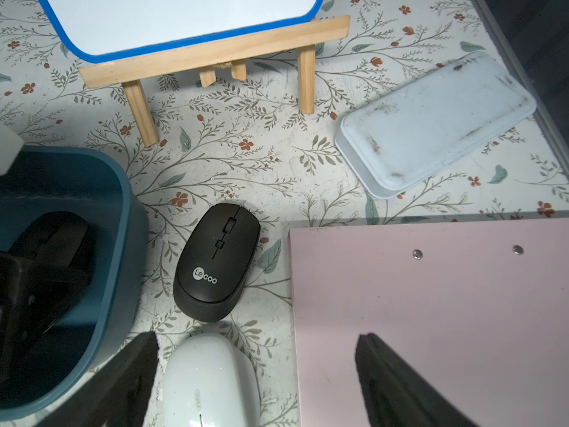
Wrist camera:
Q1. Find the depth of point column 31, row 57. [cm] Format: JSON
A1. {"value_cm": 27.5}

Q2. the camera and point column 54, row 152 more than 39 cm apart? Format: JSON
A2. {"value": false}

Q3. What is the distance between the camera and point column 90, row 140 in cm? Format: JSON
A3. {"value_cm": 24.8}

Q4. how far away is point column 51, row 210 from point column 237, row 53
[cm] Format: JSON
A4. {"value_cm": 23.0}

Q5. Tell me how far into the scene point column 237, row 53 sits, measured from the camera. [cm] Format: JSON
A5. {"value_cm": 19.6}

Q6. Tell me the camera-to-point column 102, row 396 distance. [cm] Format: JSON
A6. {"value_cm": 6.3}

